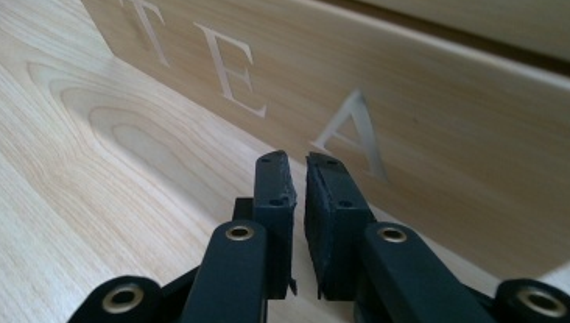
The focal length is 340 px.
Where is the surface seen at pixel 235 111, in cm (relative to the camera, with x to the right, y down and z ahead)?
(-2.2, -2.2, 14.9)

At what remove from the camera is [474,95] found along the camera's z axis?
72 millimetres

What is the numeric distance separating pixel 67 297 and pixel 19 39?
0.656 feet

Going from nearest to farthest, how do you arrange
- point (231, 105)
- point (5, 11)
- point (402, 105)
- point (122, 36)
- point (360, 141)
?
point (402, 105) → point (360, 141) → point (231, 105) → point (122, 36) → point (5, 11)

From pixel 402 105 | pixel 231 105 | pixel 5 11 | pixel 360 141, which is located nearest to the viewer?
pixel 402 105

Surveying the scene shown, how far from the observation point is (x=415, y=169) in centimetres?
10.0

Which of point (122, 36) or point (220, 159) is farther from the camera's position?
point (122, 36)

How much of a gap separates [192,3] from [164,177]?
7.2cm

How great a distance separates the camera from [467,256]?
11.4cm

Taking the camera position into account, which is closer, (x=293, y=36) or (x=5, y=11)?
(x=293, y=36)

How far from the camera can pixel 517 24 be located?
0.061 meters

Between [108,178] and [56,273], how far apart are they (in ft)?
0.144

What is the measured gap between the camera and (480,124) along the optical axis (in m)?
0.076

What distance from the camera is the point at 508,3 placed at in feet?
0.194

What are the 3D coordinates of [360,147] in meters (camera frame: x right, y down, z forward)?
(0.024, -0.004, 0.110)

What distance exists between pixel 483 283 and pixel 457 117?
0.064 m

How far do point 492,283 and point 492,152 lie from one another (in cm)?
5.5

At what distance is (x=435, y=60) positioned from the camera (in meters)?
0.072

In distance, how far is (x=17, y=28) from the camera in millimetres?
234

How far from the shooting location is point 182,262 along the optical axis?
4.88 inches

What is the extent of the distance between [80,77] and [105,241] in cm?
11.4

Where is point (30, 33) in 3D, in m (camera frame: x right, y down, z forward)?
(-0.178, -0.090, 0.229)

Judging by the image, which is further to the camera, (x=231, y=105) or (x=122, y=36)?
(x=122, y=36)
